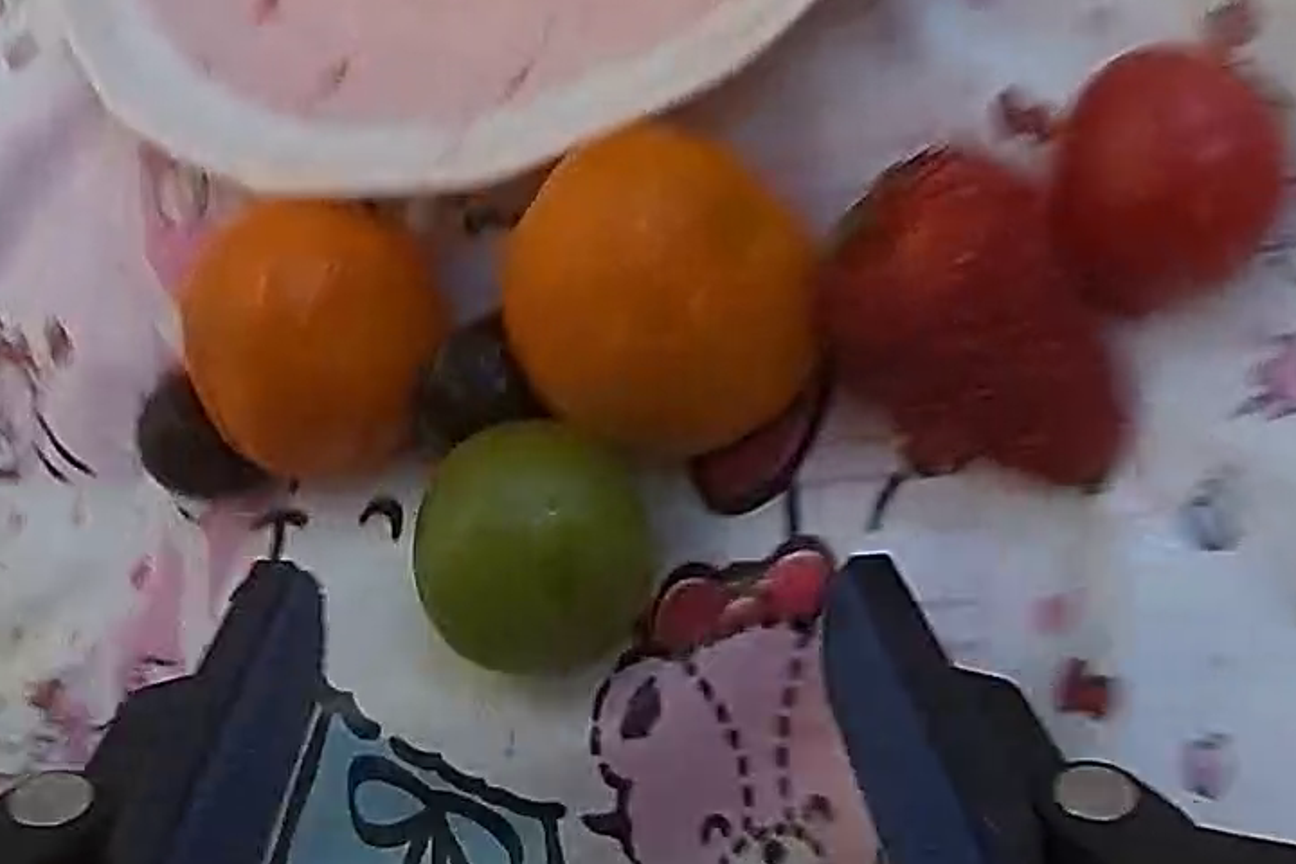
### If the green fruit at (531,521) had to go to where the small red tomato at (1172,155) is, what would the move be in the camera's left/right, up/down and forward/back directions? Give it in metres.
0.077 right, 0.044 up, 0.013 back

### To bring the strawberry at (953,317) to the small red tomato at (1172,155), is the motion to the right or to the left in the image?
right

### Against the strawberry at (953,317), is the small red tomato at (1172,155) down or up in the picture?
up

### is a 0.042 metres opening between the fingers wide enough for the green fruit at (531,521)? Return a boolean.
True

